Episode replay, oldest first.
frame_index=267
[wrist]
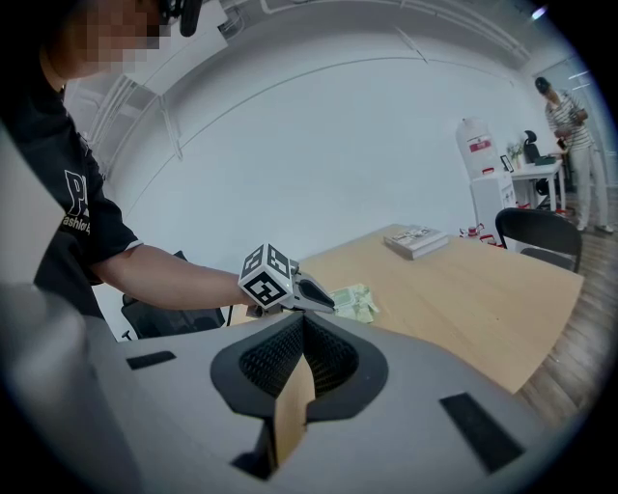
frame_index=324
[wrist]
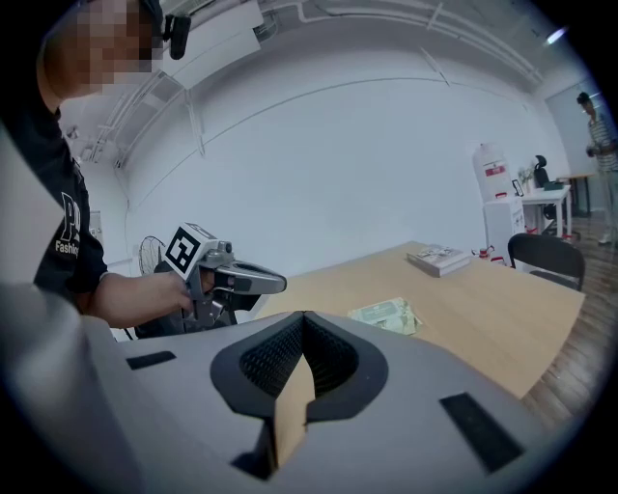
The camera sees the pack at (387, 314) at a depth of 30.3 centimeters.
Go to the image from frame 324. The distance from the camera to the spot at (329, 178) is 97.9 centimeters.
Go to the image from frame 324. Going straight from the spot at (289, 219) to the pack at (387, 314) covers 88.6 centimeters.
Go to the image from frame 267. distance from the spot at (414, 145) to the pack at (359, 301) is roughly 124.8 centimeters
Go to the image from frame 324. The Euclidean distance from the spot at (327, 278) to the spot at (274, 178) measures 81.1 centimeters.
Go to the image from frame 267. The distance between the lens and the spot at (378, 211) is 96.4 centimeters.
